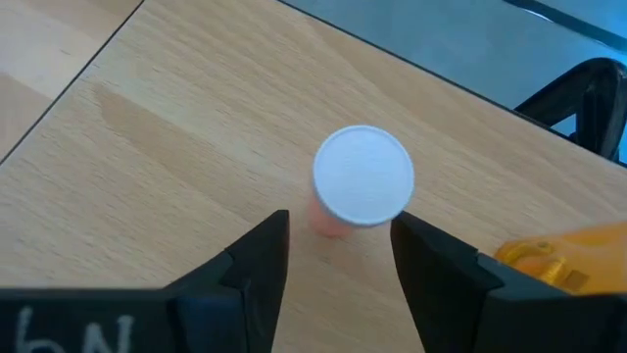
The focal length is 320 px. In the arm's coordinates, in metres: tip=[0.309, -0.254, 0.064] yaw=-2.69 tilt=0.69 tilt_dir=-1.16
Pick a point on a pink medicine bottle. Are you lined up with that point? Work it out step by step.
Pink medicine bottle: at (361, 178)
Spot straight below the gripper: (344, 229)
Error right in the image ~ 0.000 m
Error up in the image ~ 0.008 m
Image right, in the arm's axes = (cos(yaw), sin(yaw)) = (cos(-2.69), sin(-2.69)) = (-0.900, -0.436)
Image up, in the arm's axes = (-sin(yaw), cos(yaw)) = (0.436, -0.900)
Move = error right * image right + error up * image up = 0.000 * (-0.900, -0.436) + 0.008 * (0.436, -0.900) = (0.003, -0.007) m
New position = tip + move = (0.309, -0.254) + (0.003, -0.007) = (0.312, -0.261) m
Length of the move = sqrt(0.003**2 + (-0.007)**2) = 0.008 m
Lined up (within 0.02 m)? 0.008 < 0.02, so yes
